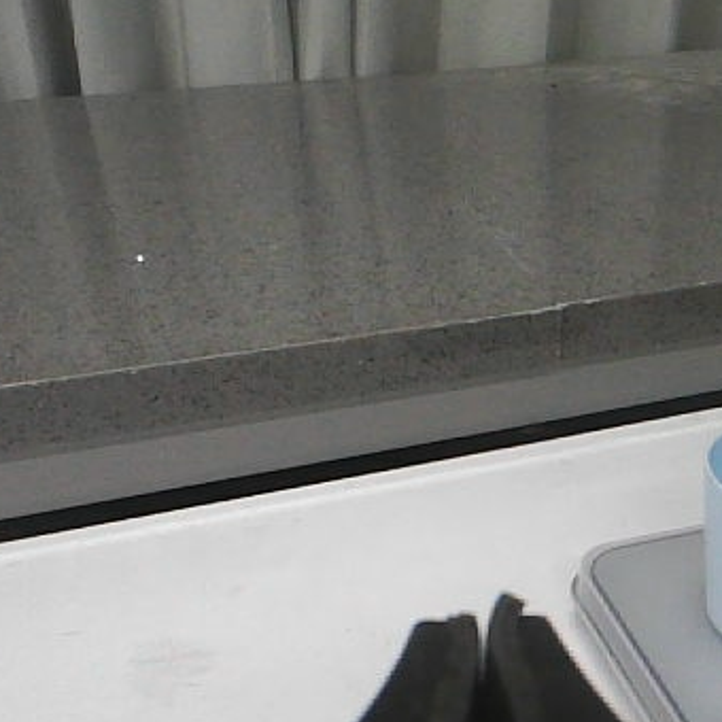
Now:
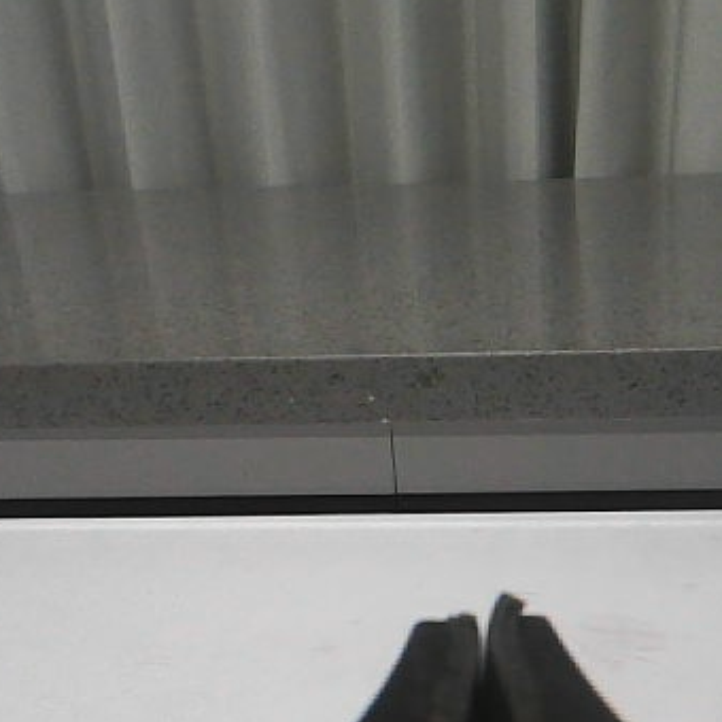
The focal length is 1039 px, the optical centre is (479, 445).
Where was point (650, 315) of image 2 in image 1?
[166, 312]
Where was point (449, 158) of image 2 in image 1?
out of view
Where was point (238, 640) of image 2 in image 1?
out of view
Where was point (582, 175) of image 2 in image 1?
[92, 92]
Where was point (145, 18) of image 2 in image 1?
out of view
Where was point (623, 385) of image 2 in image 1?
[145, 399]
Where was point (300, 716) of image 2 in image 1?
out of view
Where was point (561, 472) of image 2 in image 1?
[98, 485]
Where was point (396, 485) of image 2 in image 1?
out of view
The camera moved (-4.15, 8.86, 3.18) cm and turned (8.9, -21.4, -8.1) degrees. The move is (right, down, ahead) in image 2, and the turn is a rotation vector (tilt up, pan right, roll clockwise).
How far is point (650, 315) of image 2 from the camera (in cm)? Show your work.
In image 1: (166, 312)
Lens distortion: small
With the camera's turn undone = (166, 312) rotated by (-8.9, 21.4, 8.1) degrees = (573, 464)
Disparity in y = 464 - 315 = 149 px
Pixels from centre = 464 - 445 = 19 px
Depth = (focal length * move down - pixels from centre * move ahead) / disparity = (1039 * 8.86 - 19 * 3.18) / 149 = (9205.54 - 60.42) / 149 = 9145.12 / 149 = 61.4 cm
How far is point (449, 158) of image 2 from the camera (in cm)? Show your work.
In image 1: out of view, so can't triangulate
Depth ≈ 116.2 cm
